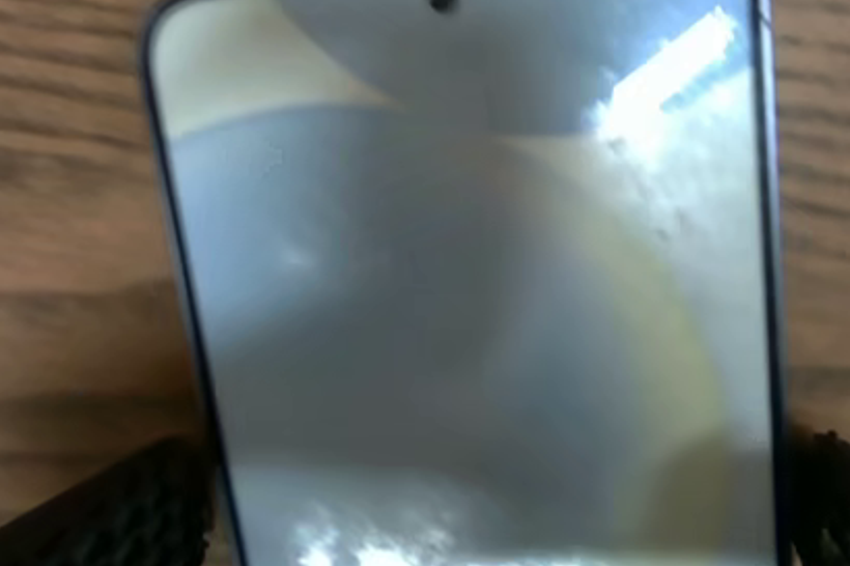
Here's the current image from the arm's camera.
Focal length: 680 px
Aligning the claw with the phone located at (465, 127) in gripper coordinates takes 0.1 centimeters left and 4.7 centimeters up.
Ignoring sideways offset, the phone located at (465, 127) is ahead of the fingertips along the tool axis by 1.3 centimeters.
